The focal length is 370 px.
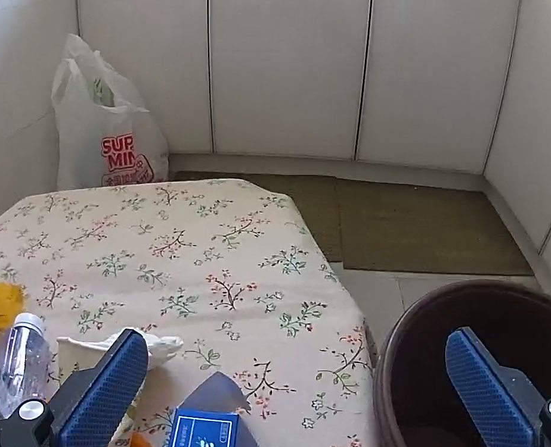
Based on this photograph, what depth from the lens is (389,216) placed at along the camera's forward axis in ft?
3.06

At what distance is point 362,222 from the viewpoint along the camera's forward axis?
3.002 feet

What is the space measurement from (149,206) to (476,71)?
86.4cm

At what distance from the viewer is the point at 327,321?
0.34m

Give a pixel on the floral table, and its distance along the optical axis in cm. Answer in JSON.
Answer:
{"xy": [204, 260], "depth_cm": 40.5}

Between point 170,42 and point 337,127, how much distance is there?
20.05 inches

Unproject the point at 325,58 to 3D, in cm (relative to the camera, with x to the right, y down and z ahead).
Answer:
(12.2, -41.9, 85.7)

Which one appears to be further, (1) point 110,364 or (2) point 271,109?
(2) point 271,109

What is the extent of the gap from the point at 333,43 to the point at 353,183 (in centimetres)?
41.8

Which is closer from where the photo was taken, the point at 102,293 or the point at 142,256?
the point at 102,293

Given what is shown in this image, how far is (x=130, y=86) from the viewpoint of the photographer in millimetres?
868

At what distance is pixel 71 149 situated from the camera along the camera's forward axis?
81.0 cm

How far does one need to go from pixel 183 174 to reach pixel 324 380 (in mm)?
913

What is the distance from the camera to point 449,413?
0.41m

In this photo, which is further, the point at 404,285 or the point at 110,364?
the point at 404,285

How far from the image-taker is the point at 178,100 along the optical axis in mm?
955

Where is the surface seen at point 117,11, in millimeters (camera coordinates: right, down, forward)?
(-438, -574, 811)

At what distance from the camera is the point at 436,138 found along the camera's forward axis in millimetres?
946
